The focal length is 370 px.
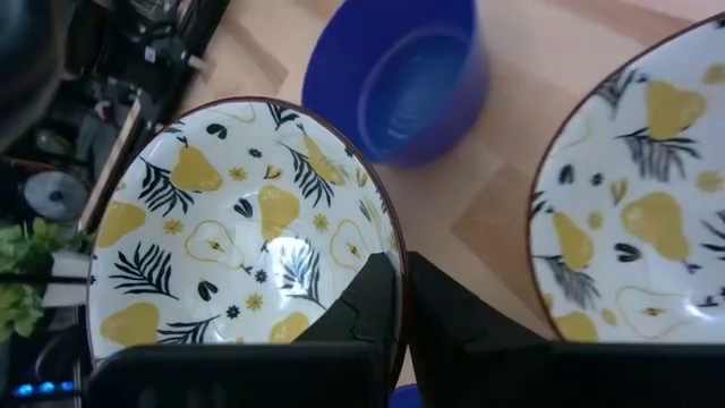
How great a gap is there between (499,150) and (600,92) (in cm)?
7.8

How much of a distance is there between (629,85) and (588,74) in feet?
0.211

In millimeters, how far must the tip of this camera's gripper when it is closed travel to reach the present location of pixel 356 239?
24

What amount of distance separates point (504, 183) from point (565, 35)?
3.24 inches

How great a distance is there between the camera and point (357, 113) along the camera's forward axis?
26.7 cm

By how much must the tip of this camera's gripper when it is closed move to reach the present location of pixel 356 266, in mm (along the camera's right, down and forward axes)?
(-13, 2, 19)

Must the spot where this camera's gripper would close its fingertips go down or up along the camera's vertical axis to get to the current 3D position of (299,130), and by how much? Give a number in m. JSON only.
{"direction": "up", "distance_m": 0.045}

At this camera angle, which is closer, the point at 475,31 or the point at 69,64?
the point at 475,31

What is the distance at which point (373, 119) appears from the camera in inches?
10.35

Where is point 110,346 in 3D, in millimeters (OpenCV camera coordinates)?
(-94, 51, 134)

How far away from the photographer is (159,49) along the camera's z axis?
517 mm

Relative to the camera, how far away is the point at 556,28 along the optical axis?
0.632ft

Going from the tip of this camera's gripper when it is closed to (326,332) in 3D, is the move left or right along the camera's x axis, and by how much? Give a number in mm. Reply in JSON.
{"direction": "left", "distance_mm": 17}

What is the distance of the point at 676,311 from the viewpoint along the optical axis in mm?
135

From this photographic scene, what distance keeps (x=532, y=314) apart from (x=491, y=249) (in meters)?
0.037

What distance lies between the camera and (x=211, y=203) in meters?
0.150

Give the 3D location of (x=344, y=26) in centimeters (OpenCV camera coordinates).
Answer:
(-1.4, -12.2, 24.6)

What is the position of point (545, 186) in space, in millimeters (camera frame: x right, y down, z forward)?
(63, -8, 128)

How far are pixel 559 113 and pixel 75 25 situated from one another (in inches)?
20.46

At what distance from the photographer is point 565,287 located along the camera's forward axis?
0.404 feet

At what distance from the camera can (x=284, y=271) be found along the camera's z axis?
0.481ft

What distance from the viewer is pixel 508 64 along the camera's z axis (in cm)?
20.7

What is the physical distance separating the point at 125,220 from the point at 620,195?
0.617 ft

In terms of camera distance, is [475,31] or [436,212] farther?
[436,212]

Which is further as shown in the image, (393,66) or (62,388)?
(62,388)

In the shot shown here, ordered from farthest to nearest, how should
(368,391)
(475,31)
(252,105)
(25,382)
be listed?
(25,382) → (475,31) → (252,105) → (368,391)

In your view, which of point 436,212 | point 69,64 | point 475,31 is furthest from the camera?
point 69,64
